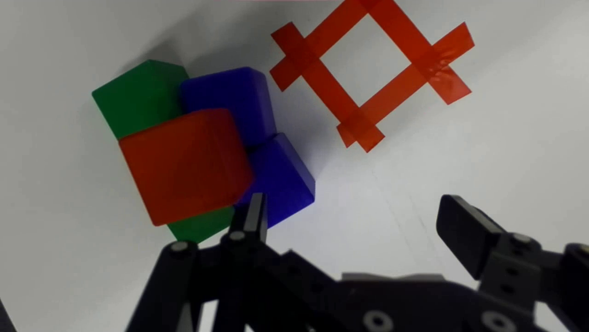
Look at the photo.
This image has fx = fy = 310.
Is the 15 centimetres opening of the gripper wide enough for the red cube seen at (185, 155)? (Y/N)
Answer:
Y
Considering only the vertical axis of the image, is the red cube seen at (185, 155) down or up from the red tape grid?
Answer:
Down
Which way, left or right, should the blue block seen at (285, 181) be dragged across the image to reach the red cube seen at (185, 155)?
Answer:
Left
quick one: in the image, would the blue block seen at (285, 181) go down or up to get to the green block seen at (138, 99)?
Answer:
Up
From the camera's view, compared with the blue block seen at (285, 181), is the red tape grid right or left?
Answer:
Right
